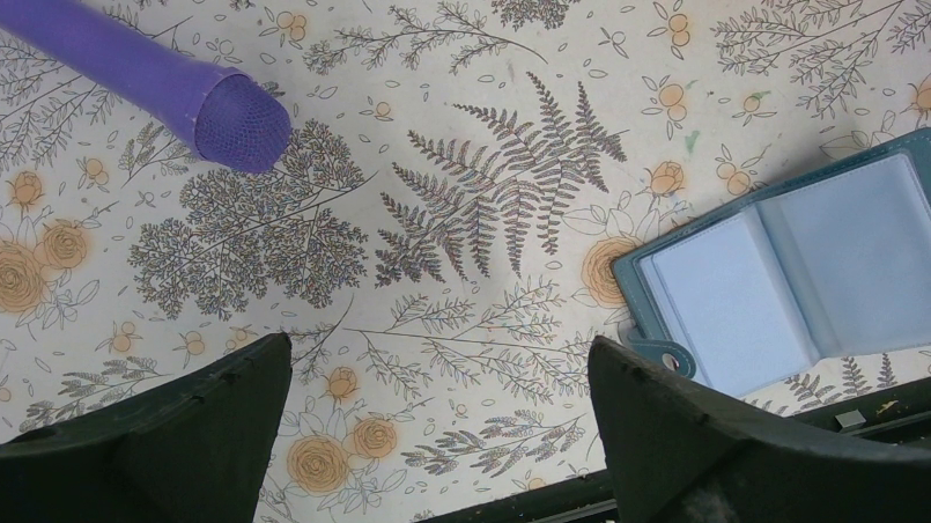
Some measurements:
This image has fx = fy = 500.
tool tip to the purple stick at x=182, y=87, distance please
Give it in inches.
7.4 inches
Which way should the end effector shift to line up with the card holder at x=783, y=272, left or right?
Right
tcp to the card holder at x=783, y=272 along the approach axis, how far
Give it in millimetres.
93 millimetres
